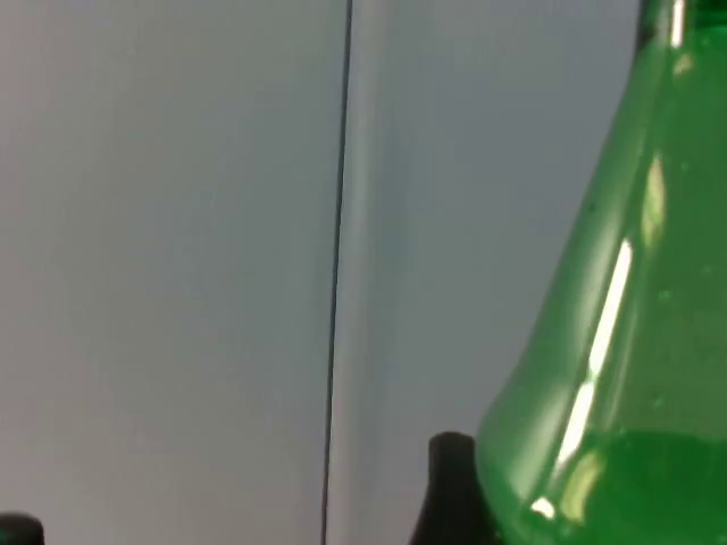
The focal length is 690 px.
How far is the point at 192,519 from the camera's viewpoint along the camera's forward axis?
46.0cm

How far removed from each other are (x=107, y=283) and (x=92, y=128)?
9.9 centimetres

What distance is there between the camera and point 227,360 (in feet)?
1.437

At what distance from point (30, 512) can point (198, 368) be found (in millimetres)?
179

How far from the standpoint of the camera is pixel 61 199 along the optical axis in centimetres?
45.4

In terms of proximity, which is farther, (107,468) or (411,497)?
(107,468)

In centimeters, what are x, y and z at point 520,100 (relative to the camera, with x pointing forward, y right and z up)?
(34.4, 7.8, 9.5)

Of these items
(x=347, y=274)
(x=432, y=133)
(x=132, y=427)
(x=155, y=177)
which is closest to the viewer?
(x=432, y=133)

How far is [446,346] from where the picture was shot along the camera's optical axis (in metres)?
0.391

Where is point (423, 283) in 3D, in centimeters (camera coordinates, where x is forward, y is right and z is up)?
(38.8, 3.4, 0.5)

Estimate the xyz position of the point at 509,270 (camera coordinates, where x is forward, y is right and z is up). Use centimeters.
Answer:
(36.1, 7.7, 1.1)

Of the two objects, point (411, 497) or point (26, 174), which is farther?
point (26, 174)

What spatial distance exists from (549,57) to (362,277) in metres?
0.154

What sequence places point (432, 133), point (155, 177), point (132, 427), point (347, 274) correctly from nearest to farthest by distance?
point (432, 133), point (347, 274), point (155, 177), point (132, 427)

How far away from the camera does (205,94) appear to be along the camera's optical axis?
414mm

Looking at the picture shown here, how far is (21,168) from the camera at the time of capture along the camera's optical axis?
1.502 ft

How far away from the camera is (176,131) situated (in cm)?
42.4

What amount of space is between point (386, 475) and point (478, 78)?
0.757 feet

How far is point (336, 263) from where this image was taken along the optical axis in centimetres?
41.4

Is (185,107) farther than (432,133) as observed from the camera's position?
Yes

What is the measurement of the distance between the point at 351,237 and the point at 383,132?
0.064 metres

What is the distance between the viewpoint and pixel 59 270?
0.464m

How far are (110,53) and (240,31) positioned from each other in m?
0.088
